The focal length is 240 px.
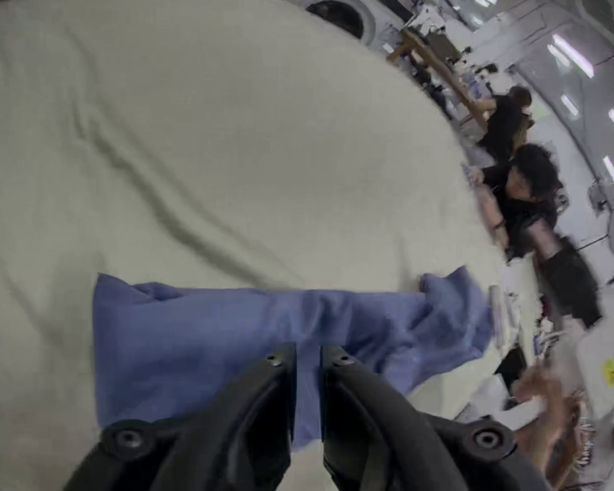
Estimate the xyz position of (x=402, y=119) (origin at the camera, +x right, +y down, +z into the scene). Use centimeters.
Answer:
(23.1, -30.3, 49.1)

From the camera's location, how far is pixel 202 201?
0.162m

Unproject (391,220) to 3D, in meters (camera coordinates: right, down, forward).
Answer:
(0.109, -0.032, 0.294)

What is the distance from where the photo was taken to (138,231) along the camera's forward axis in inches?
5.11

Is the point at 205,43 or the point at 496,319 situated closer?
the point at 205,43

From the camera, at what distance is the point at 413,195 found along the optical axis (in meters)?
0.357

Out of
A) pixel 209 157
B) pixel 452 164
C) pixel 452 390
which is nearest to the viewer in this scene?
pixel 209 157

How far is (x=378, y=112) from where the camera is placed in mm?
418

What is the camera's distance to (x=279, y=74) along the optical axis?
0.908 ft

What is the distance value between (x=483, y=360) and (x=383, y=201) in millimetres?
384

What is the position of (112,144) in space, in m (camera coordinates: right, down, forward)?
(-0.148, -0.076, 0.130)

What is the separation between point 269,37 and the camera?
312 millimetres

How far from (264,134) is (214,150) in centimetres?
6.1

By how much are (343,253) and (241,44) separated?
33.4 cm

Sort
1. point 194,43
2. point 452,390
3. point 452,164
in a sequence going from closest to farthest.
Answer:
point 194,43, point 452,390, point 452,164

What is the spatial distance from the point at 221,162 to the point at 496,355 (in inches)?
25.59

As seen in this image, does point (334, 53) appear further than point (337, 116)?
Yes

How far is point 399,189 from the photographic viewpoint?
33.6 centimetres

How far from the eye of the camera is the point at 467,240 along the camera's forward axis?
455mm

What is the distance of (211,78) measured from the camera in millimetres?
206

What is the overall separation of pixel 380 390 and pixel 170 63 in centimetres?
32.3

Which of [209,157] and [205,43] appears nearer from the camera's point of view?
[209,157]

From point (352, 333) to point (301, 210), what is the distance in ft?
0.378
